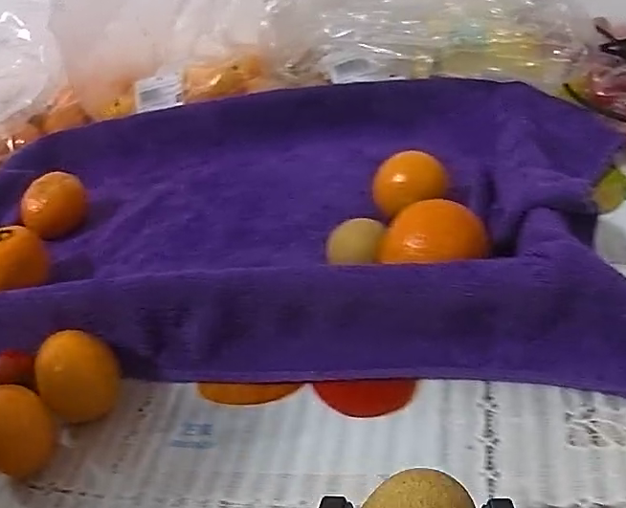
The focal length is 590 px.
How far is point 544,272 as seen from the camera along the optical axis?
0.555 feet

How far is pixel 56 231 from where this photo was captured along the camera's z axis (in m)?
0.328

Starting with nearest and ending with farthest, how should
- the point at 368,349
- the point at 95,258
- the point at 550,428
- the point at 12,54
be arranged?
the point at 550,428 → the point at 368,349 → the point at 95,258 → the point at 12,54

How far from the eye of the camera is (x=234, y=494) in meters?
0.168

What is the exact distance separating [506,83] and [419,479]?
0.264 m

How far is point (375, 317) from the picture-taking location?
187 millimetres

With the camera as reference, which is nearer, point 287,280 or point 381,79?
point 287,280

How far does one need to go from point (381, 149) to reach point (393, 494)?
26.3 cm

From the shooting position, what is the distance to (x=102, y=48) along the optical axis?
41.5cm

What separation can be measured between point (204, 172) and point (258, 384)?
7.56 inches

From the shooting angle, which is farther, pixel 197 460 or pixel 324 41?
pixel 324 41

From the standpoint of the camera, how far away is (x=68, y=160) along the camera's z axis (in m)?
0.404

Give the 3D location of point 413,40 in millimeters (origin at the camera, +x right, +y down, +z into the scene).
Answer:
(59, -138, 357)

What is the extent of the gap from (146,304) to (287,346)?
0.177ft

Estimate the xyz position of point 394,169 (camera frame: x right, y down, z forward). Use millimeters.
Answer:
(35, -38, 260)

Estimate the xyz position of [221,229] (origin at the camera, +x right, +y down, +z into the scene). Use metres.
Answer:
(-0.046, -0.013, 0.297)

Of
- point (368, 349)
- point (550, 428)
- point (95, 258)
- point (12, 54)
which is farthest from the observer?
point (12, 54)

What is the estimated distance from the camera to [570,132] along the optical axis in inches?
11.61

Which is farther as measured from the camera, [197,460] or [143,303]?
[143,303]

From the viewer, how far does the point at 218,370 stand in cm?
20.9

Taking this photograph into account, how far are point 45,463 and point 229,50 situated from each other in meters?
0.339

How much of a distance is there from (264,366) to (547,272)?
10.1cm

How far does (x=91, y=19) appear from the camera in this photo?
1.224 feet
